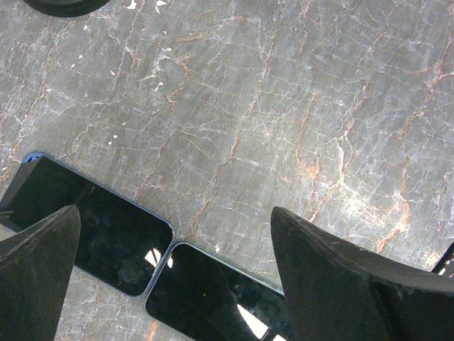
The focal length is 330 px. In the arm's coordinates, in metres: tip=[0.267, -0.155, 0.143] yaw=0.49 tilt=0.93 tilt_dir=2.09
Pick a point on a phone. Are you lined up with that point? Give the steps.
Phone: pixel (125, 240)
Where the gripper would land if it went straight down: (184, 203)
Gap right in the picture ≈ -0.051 m
Gap up in the picture ≈ -0.032 m
Picture right, in the arm's axes = (cos(yaw), sin(yaw)) = (cos(0.49), sin(0.49)) = (0.882, 0.471)
Picture up, in the arm's axes = (-sin(yaw), cos(yaw)) = (-0.471, 0.882)
Move = gap right × picture right + gap up × picture up = -0.051 × (0.882, 0.471) + (-0.032) × (-0.471, 0.882) = (-0.030, -0.052) m
New position = tip + move = (0.267, -0.155) + (-0.030, -0.052) = (0.237, -0.207) m
Distance to move = √((-0.030)² + (-0.052)²) = 0.060 m
Lined up (within 0.02 m)? 0.060 ≥ 0.02, so no
